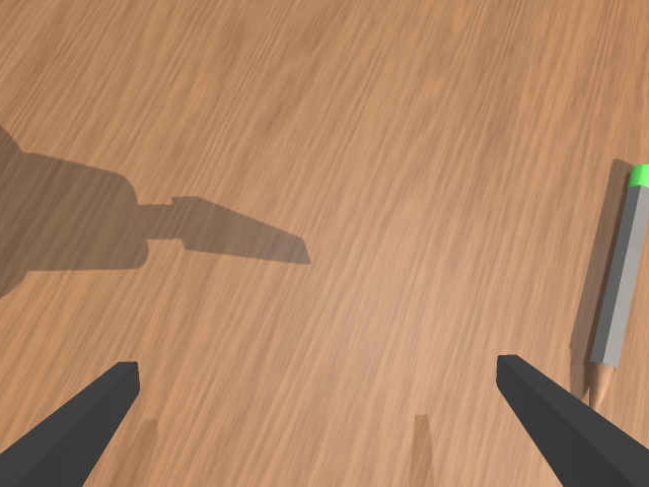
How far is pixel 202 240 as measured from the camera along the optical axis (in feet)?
0.687

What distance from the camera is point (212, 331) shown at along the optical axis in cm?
19.7

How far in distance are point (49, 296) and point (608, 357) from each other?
219 millimetres

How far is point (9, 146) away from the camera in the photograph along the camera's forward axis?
0.731ft

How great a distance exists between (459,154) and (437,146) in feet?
0.034

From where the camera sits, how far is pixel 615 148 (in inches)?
8.83

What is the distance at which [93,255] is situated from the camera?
0.679 ft

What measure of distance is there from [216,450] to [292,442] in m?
0.028

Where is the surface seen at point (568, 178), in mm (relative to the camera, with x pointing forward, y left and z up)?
(220, -106, 28)

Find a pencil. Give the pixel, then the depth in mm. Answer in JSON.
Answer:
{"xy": [621, 282], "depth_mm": 195}

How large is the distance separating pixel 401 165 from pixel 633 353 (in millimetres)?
118

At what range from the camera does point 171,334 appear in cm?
19.7

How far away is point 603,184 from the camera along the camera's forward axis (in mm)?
219

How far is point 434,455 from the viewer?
0.184m

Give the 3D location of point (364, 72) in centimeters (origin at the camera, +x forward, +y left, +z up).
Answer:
(23.6, -1.9, 8.1)
